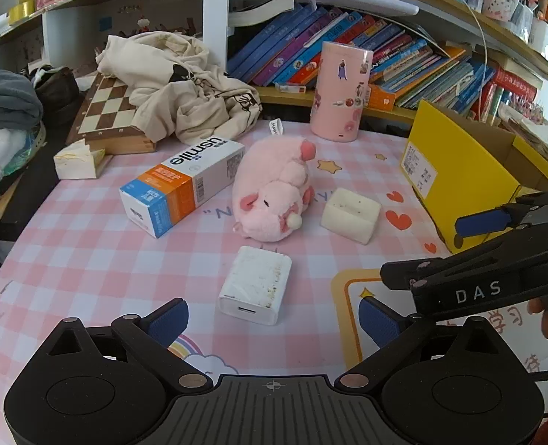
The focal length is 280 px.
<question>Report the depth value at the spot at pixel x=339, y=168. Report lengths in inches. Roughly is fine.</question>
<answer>15 in.</answer>
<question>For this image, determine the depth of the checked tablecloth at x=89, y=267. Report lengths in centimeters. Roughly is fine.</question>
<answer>22 cm.</answer>
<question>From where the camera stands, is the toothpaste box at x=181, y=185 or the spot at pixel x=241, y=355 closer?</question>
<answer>The spot at pixel x=241, y=355.</answer>
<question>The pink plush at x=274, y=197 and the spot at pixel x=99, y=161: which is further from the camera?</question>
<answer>The spot at pixel x=99, y=161.</answer>
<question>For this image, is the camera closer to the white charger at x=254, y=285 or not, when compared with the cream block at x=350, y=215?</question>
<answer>Yes.</answer>
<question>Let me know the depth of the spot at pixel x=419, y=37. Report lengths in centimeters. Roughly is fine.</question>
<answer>43 cm.</answer>
